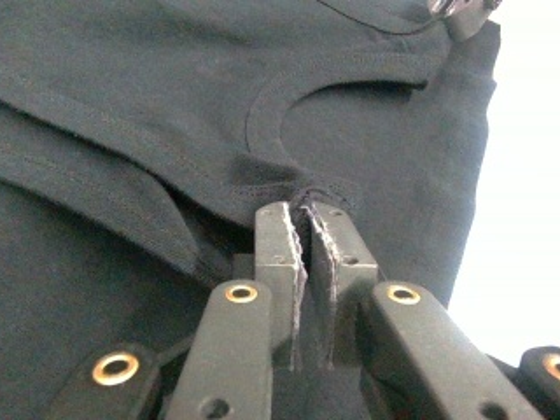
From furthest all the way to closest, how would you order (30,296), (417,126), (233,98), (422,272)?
(417,126) > (233,98) > (422,272) > (30,296)

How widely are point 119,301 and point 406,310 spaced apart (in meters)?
0.08

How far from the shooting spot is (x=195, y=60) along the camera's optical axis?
18.9cm

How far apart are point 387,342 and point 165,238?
0.251 feet

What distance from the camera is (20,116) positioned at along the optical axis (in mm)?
138

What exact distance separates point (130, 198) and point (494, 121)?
0.715 ft

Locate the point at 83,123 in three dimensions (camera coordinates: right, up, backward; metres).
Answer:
(-0.076, 0.034, -0.143)

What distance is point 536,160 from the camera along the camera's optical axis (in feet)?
0.75

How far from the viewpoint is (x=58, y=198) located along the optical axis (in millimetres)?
116

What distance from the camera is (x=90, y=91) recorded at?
0.16 m

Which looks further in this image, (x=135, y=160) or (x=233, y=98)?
(x=233, y=98)

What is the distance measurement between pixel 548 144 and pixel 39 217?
277 mm

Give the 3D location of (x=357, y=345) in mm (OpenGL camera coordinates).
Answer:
(17, -29, -82)

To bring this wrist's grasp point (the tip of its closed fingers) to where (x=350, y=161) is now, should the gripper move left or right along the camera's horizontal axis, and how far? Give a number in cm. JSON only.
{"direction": "right", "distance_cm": 2.9}

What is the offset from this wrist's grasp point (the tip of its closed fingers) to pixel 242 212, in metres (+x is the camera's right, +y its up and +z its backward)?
(-0.018, 0.007, -0.019)

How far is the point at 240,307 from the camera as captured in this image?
6.8 centimetres

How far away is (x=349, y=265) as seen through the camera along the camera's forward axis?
0.268 ft

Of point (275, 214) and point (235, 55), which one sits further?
point (235, 55)

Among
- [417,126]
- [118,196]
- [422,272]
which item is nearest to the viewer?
[118,196]

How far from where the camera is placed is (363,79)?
0.692ft

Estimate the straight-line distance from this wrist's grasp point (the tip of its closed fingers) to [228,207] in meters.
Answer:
0.03

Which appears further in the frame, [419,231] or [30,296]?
[419,231]

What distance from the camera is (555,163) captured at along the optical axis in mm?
233

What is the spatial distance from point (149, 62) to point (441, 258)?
16.2 centimetres

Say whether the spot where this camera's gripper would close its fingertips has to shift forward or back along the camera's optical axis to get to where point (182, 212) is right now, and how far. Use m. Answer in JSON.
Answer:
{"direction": "forward", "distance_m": 0.022}

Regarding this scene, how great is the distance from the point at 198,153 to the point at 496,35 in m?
0.25

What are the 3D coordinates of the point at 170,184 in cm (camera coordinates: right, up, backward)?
(-4.0, 0.9, -13.8)
